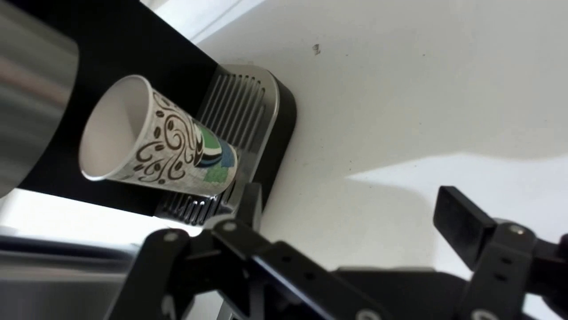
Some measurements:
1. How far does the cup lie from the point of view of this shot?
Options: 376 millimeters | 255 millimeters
255 millimeters
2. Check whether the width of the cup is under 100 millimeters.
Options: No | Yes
Yes
